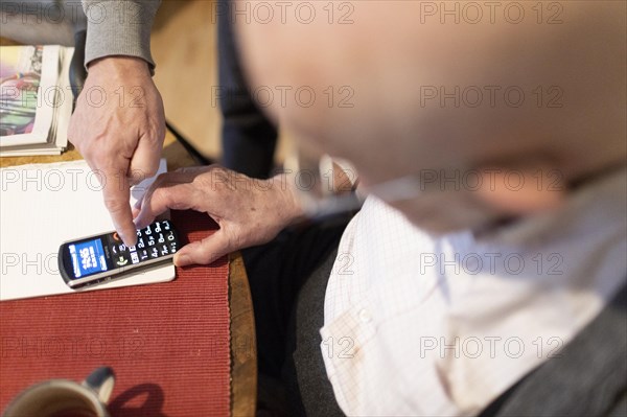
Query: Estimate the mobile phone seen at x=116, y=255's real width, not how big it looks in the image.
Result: 0.045 m
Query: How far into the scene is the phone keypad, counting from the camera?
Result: 0.675 m
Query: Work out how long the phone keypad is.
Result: 0.064 m
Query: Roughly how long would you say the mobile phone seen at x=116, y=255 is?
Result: 0.120 m
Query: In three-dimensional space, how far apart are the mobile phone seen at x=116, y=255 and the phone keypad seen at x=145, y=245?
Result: 0.030 m
